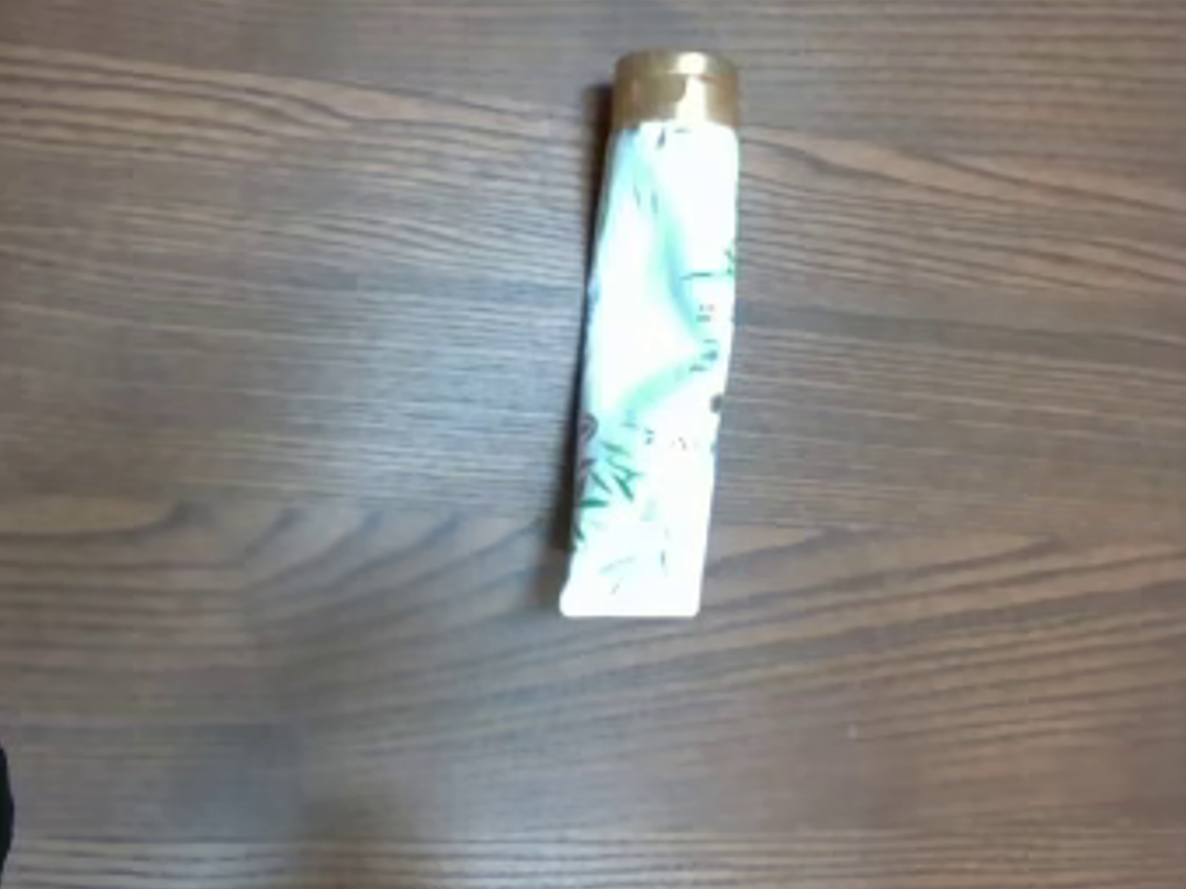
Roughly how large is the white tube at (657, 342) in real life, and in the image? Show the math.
Actual size: about 20.7 cm
Edge pixels: (633, 613), (683, 55)
Size in pixels = sqrt((683 - 633)^2 + (613 - 55)^2) = 560 px
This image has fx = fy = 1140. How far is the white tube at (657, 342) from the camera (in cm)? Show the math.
Depth = focal length * actual size / size in pixels = 1140 * 20.7 / 560 = 42.1 cm
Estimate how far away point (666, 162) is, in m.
0.42
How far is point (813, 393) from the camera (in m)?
0.47
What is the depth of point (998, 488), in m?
0.49
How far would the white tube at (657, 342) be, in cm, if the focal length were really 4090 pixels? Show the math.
Depth = focal length * actual size / size in pixels = 4090 * 20.7 / 560 = 151.2 cm
